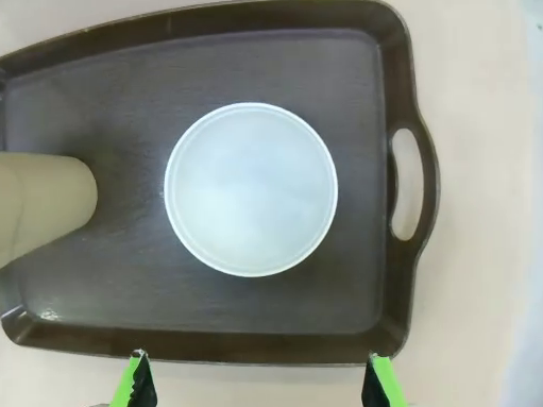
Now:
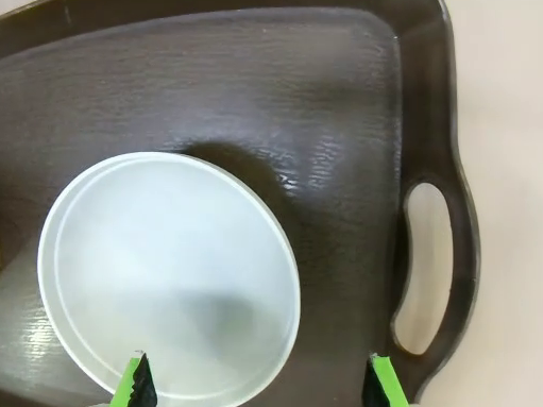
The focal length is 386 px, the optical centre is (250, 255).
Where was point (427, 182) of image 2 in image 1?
[403, 127]
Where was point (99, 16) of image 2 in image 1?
[191, 28]
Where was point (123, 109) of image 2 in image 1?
[207, 90]
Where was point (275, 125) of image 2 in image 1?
[307, 99]
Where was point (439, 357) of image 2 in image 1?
[423, 238]
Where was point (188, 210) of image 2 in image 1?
[254, 151]
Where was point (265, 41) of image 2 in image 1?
[299, 49]
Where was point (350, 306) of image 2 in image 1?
[360, 215]
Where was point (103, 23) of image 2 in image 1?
[193, 34]
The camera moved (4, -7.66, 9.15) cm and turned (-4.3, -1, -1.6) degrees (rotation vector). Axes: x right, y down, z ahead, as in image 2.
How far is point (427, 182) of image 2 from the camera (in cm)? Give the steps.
Same point in image 1: (403, 127)
Lens distortion: too large to triangulate
Depth ≈ 15.8 cm
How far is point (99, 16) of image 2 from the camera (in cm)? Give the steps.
Same point in image 1: (191, 28)
Lens distortion: too large to triangulate
Depth ≈ 15.9 cm
